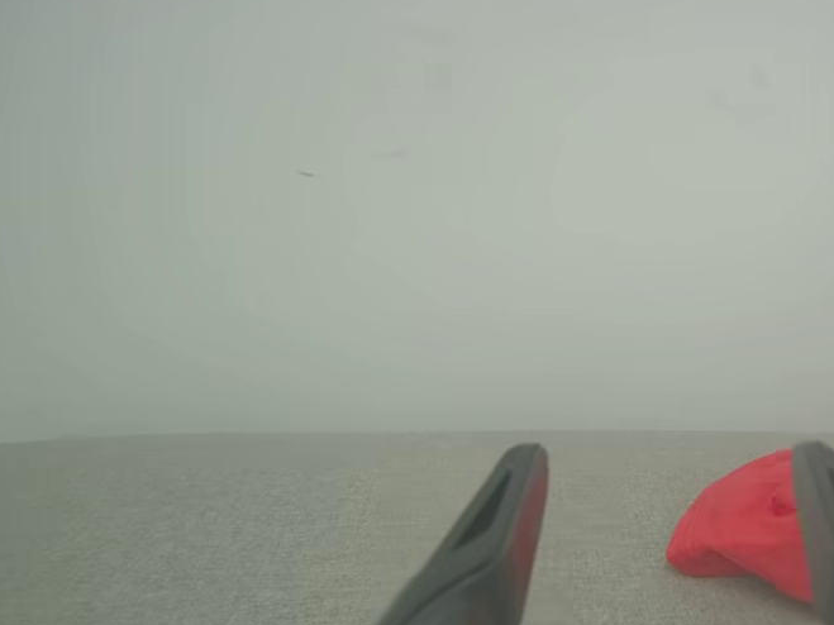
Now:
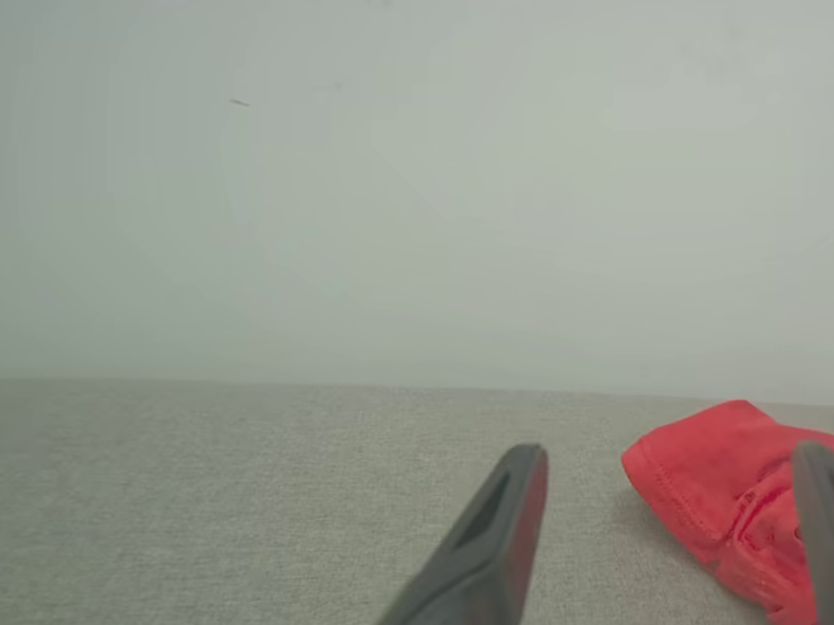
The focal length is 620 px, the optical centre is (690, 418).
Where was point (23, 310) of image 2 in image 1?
[121, 372]
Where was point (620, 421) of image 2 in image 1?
[675, 459]
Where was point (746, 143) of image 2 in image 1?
[782, 186]
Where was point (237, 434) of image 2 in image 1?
[327, 483]
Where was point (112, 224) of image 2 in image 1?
[201, 291]
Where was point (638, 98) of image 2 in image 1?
[678, 151]
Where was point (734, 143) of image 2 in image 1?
[771, 187]
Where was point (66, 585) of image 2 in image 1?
out of view
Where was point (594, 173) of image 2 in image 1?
[639, 223]
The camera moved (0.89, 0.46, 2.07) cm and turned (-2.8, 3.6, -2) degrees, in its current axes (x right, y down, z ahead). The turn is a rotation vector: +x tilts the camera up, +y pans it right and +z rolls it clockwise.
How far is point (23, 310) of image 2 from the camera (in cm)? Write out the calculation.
Same point in image 1: (121, 372)
Lens distortion: too large to triangulate
Depth ~ 50.7 cm
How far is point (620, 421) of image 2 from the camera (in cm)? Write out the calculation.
Same point in image 1: (675, 459)
Lens distortion: small
Without the rotation = (675, 459) rotated by (2.8, -3.6, 2) degrees = (635, 428)
Parallax in x = 635 - 620 = 15 px
Pixels from centre = 635 - 690 = -55 px
Depth = (focal length * move right - pixels from centre * move ahead) / parallax = (620 * 0.89 - (-55) * 2.07) / 15 = (551.8 - (-113.85)) / 15 = 665.65 / 15 = 44.4 cm
